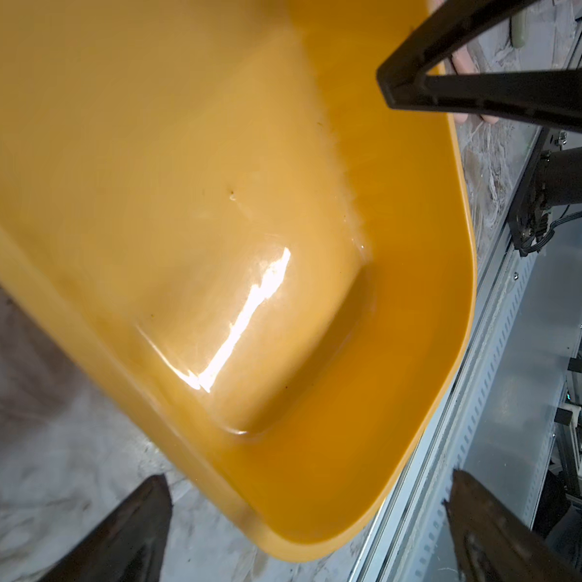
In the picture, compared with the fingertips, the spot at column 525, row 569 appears lower.
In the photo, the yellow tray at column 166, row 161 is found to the left of the gripper.
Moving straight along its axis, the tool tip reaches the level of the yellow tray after 7.1 cm.
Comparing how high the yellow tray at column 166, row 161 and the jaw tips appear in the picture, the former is higher.
